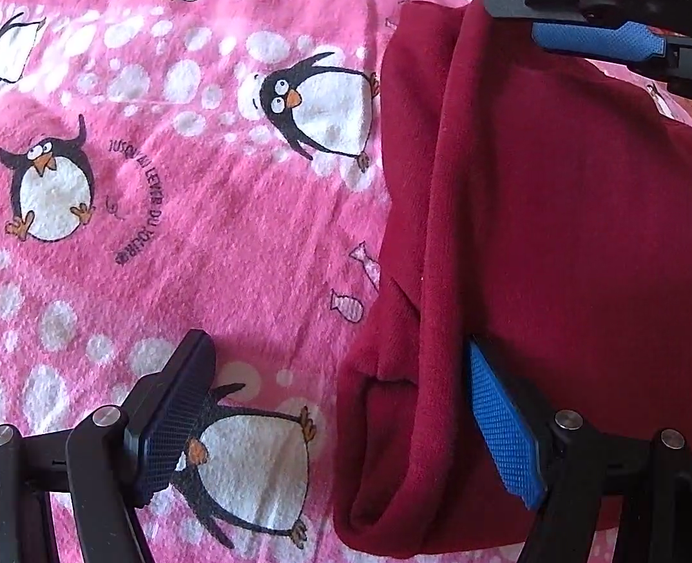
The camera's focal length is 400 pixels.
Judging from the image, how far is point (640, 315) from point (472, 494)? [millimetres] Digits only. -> 87
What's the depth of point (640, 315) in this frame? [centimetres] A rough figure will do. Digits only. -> 12
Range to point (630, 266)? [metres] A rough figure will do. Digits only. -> 0.12
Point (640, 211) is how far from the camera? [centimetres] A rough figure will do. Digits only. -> 12
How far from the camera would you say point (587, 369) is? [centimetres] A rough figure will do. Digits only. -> 11
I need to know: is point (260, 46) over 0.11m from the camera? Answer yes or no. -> Yes
